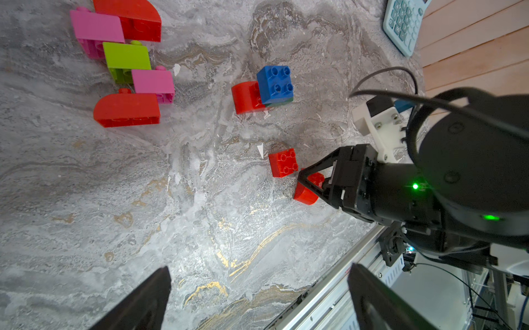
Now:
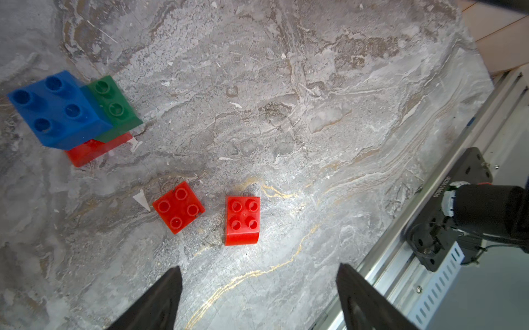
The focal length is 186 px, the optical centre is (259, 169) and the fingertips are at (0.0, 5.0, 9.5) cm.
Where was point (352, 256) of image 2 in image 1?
[352, 237]
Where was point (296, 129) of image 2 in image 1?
[342, 144]
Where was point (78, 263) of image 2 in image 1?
[218, 174]
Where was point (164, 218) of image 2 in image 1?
[279, 165]
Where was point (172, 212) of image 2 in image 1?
[285, 163]
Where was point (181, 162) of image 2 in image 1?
[285, 137]
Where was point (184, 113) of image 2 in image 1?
[294, 108]
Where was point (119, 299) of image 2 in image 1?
[232, 208]
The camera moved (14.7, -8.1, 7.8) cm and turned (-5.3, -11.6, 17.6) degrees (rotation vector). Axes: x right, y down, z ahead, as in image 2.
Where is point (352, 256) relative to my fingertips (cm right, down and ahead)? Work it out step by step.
In image 1: (352, 237)
Lens distortion: small
Corrected for the turn = (352, 237) rotated by (5.3, 11.6, -17.6) degrees = (418, 186)
Parallax in y = 186 - 256 = -70 px
Pixels from centre = 186 - 169 = 17 px
Depth = (focal length * move down - pixels from centre * move ahead) / parallax = (186 * (-8.1) - 17 * 7.8) / (-70) = (-1506.6 - 132.6) / (-70) = -1639.2 / (-70) = 23.4 cm
Right of the camera ~ 11.8 cm
Down from the camera ~ 10.3 cm
Offset = (right, down, depth) - fingertips = (11.8, 10.3, 23.4) - (0.0, 5.0, 9.5) = (11.8, 5.3, 13.9) cm
Between the fingers? no
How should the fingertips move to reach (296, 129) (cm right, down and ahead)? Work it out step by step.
In image 1: (342, 144)
Lens distortion: small
Corrected for the turn = (342, 144) rotated by (5.3, 11.6, -17.6) degrees = (378, 88)
Parallax in x = 378 - 296 = 82 px
Pixels from centre = 378 - 259 = 119 px
Depth = (focal length * move right - pixels from centre * move ahead) / parallax = (186 * 14.7 - 119 * 7.8) / 82 = (2734.2 - 928.2) / 82 = 1806 / 82 = 22.0 cm
Right of the camera ~ 4.3 cm
Down from the camera ~ -4.4 cm
Offset = (right, down, depth) - fingertips = (4.3, -4.4, 22.0) - (0.0, 5.0, 9.5) = (4.3, -9.4, 12.5) cm
Between the fingers? no
